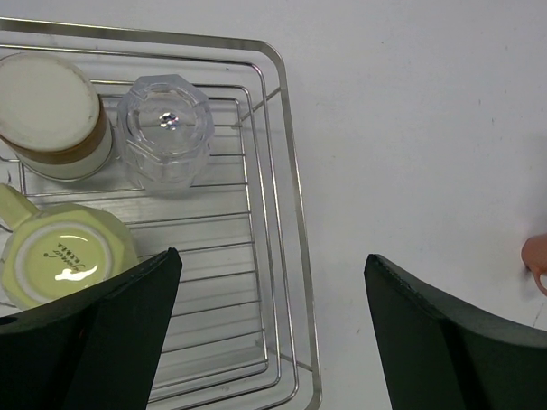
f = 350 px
Which side of centre, left or right, is the only one the upturned brown-and-cream cup near (52, 117) is present in?
=> left
Should a stitched panorama frame go on the right or left edge to reveal more space on the upturned brown-and-cream cup near (52, 117)'s side of the gripper?
=> left
